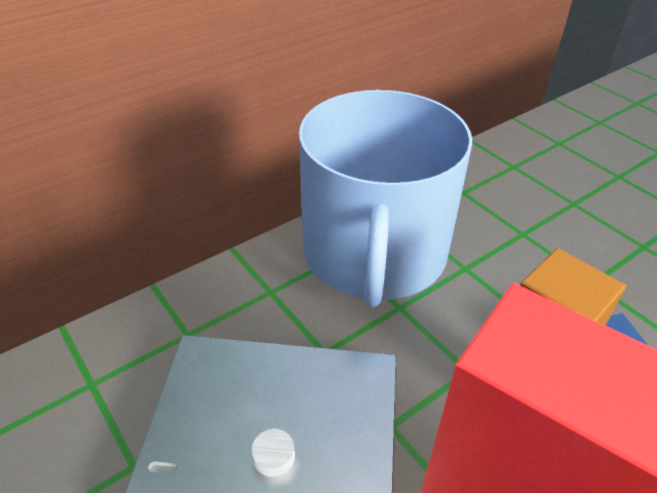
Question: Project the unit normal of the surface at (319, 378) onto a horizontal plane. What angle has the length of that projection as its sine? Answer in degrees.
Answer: 0°

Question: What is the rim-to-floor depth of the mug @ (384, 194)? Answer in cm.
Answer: 8.7 centimeters

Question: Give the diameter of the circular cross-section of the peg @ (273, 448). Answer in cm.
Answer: 1.9 centimeters

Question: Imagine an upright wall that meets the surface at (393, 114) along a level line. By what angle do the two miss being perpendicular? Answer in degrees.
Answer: 90°

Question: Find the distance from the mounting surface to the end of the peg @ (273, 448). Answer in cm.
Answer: 0.8 centimeters

